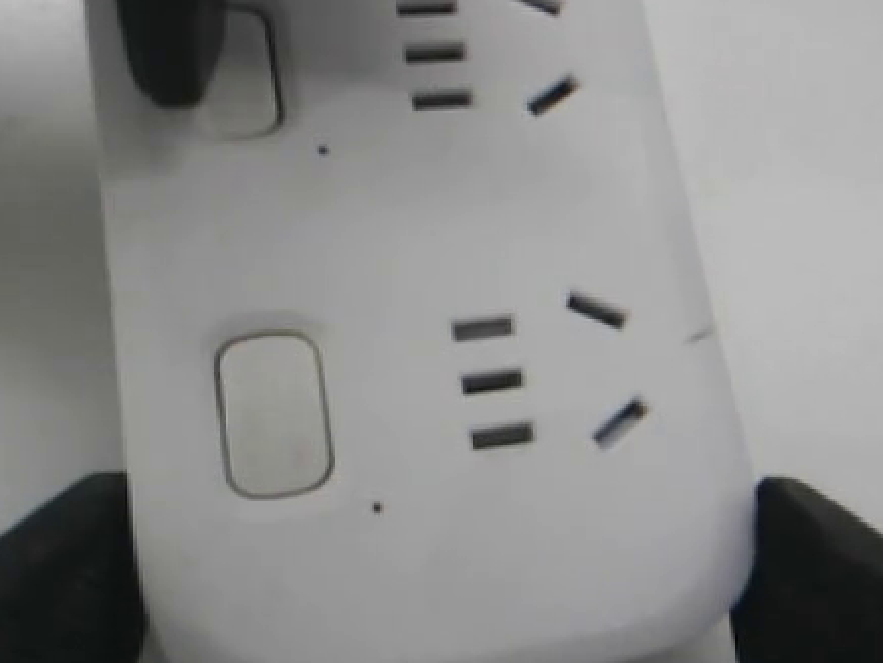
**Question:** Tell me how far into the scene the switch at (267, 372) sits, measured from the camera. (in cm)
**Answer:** Looks like 9.9 cm.

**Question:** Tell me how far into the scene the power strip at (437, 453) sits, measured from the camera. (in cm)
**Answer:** Looks like 10.0 cm.

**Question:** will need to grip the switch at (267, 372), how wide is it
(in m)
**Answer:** Close to 0.010 m.

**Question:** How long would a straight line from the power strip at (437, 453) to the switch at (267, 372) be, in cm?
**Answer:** Just about 1.9 cm.

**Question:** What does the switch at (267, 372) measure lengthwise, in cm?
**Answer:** Maybe 1.6 cm.

